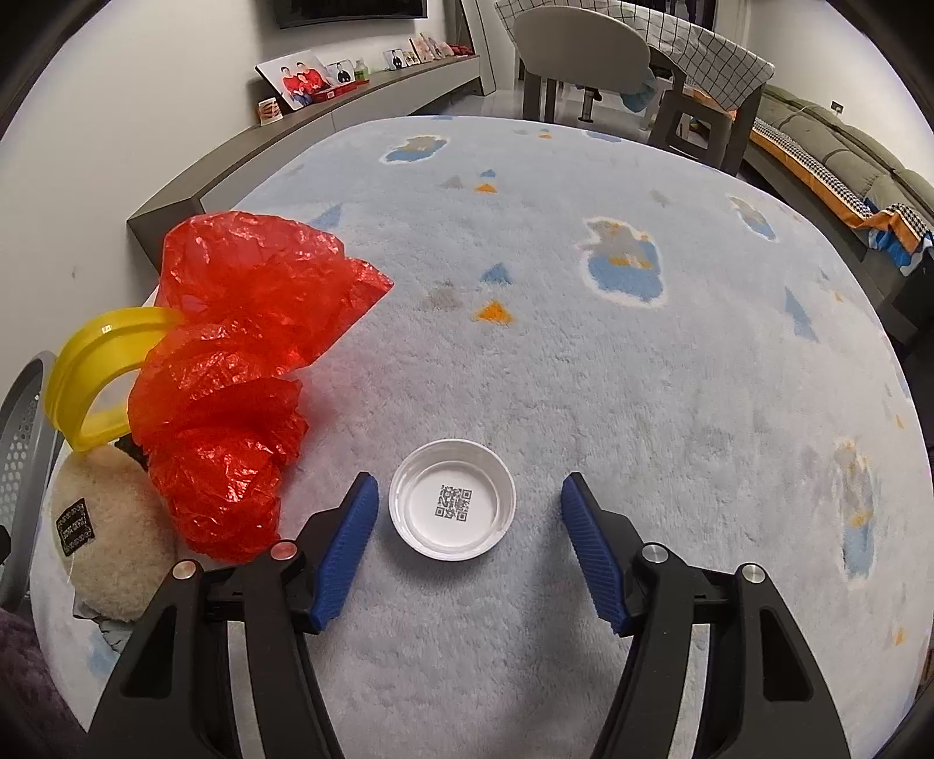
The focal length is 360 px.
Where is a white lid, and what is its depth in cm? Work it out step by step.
Location: (452, 491)
Edge pixels: (389, 500), (515, 500)
Size in pixels = 515 - 389 = 126 px
Real size: about 4.2 cm
Distance from the camera = focal length * real size / size in pixels = 360 * 4.2 / 126 = 12.0 cm
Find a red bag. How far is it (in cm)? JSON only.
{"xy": [267, 291], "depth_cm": 9.3}
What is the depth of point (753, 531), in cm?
10.7
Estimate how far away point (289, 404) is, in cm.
11.6
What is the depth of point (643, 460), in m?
0.127
